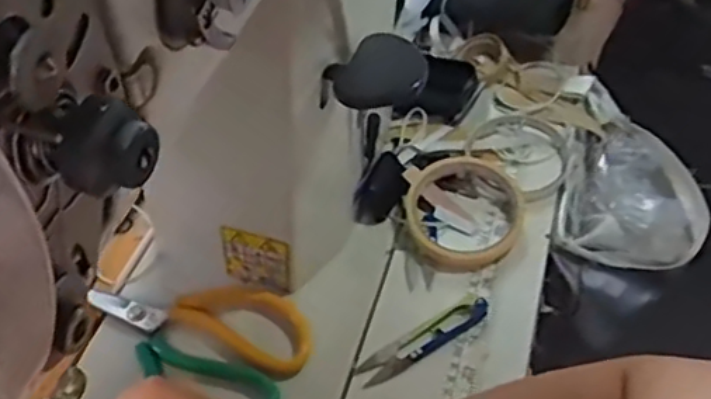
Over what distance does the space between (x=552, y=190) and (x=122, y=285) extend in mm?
335

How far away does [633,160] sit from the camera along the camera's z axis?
0.665 m

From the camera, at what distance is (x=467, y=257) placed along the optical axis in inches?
22.77

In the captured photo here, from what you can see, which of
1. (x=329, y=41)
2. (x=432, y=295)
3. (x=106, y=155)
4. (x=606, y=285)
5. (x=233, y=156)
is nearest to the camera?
(x=106, y=155)

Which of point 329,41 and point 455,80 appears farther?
point 455,80

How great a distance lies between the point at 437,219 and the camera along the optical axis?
2.004ft

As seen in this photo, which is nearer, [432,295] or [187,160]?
[187,160]

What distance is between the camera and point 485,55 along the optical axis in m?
0.731

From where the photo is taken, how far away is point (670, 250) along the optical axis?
0.612 m

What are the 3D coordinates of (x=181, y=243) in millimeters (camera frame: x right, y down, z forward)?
(-126, 32, 570)

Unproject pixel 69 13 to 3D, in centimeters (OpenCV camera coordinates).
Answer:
(-6.7, -4.4, 18.5)

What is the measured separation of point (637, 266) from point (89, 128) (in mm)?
524

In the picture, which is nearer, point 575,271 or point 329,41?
point 329,41

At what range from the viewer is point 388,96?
0.438 meters

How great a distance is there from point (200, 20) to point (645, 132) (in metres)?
0.552

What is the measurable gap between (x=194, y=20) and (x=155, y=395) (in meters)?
0.182

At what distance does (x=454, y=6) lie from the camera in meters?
0.723

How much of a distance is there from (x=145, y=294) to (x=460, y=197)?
25.2 centimetres

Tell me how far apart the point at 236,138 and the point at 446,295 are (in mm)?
202

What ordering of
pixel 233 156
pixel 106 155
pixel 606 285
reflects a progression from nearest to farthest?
1. pixel 106 155
2. pixel 233 156
3. pixel 606 285

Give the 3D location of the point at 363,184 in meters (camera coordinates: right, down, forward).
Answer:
(0.006, -0.011, 0.608)

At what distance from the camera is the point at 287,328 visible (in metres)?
0.557

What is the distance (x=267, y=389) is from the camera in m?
0.519
